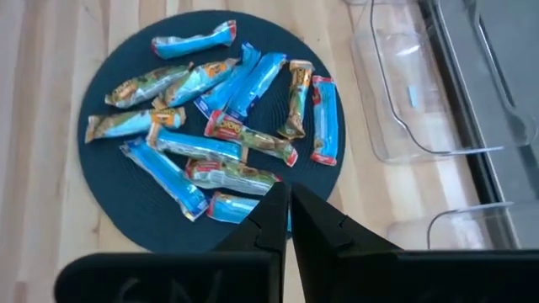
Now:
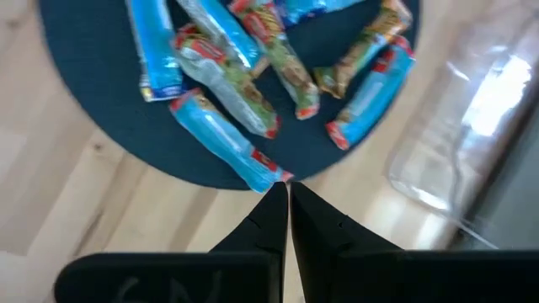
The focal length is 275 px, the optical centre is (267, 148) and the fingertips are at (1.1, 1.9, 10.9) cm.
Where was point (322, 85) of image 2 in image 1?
[288, 136]
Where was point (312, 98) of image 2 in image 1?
[288, 148]
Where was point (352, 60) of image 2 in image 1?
[294, 110]
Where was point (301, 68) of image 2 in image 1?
[268, 136]
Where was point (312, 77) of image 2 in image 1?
[279, 136]
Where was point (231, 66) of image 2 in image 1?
[227, 165]
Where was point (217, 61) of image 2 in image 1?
[217, 168]
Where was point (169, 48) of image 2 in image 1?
[185, 180]
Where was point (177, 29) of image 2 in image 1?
[184, 167]
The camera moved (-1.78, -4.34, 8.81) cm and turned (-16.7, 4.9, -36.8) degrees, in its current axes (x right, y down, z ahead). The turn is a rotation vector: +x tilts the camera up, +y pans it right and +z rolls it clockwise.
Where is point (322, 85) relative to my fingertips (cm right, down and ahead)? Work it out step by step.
Same point in image 1: (288, 136)
Lens distortion: small
Without the rotation = (288, 136) rotated by (16.7, -4.9, 36.8) degrees = (295, 67)
Disparity in x = 295 − 322 = -27 px
Pixels from centre = 295 − 267 = 28 px
Depth = (focal length × move right − pixels from centre × move ahead) ÷ disparity = (275 × (-1.78) − 28 × 8.81) ÷ (-27) = (-489.5 − 246.68) ÷ (-27) = -736.18 ÷ (-27) = 27.3 cm
Right of the camera = (x − centre x) × depth ÷ focal length = (322 − 267) × 27.3 ÷ 275 = 5.5 cm
Down from the camera = (y − centre y) × depth ÷ focal length = (85 − 148) × 27.3 ÷ 275 = -6.3 cm
Offset = (right, down, depth) − fingertips = (5.5, -6.3, 27.3) − (1.1, 1.9, 10.9) = (4.4, -8.2, 16.4) cm
Would the fingertips close on that exact spot? no
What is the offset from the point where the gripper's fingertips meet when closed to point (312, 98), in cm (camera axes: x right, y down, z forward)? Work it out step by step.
Same point in image 1: (288, 148)
Lens distortion: small
Without the rotation = (288, 148) rotated by (16.7, -4.9, 36.8) degrees = (288, 77)
Disparity in x = 288 − 312 = -24 px
Pixels from centre = 288 − 267 = 21 px
Depth = (focal length × move right − pixels from centre × move ahead) ÷ disparity = (275 × (-1.78) − 21 × 8.81) ÷ (-24) = (-489.5 − 185.01) ÷ (-24) = -674.51 ÷ (-24) = 28.1 cm
Right of the camera = (x − centre x) × depth ÷ focal length = (312 − 267) × 28.1 ÷ 275 = 4.6 cm
Down from the camera = (y − centre y) × depth ÷ focal length = (98 − 148) × 28.1 ÷ 275 = -5.1 cm
Offset = (right, down, depth) − fingertips = (4.6, -5.1, 28.1) − (1.1, 1.9, 10.9) = (3.5, -7.0, 17.2) cm
Would the fingertips close on that exact spot? no
